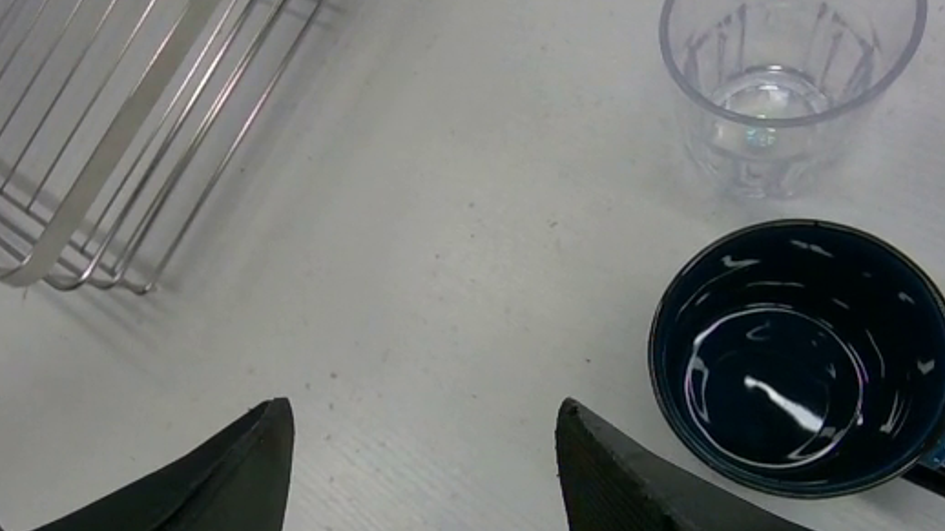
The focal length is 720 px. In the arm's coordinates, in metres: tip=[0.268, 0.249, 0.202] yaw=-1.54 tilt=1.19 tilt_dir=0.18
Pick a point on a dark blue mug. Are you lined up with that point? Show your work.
Dark blue mug: pixel (803, 356)
Spot straight below the gripper: (569, 467)
Gap right in the picture ≈ 0.098 m
Gap up in the picture ≈ 0.041 m
Picture right, in the arm's axes = (cos(yaw), sin(yaw)) = (cos(-1.54), sin(-1.54)) = (0.031, -1.000)
Picture up, in the arm's axes = (-sin(yaw), cos(yaw)) = (1.000, 0.031)
Move = gap right × picture right + gap up × picture up = 0.098 × (0.031, -1.000) + 0.041 × (1.000, 0.031) = (0.044, -0.097) m
Target = tip + move = (0.268, 0.249) + (0.044, -0.097) = (0.312, 0.152) m
Distance to move = √(0.044² + (-0.097)²) = 0.107 m
Lined up (within 0.02 m)? 0.107 ≥ 0.02, so no
